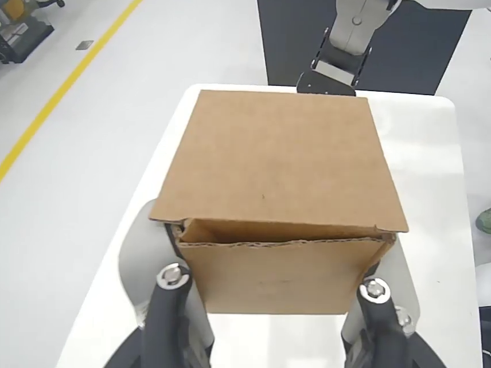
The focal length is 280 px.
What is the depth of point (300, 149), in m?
0.107
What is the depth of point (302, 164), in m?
0.102
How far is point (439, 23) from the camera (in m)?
0.901
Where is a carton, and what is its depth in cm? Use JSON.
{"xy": [273, 183], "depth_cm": 9.6}
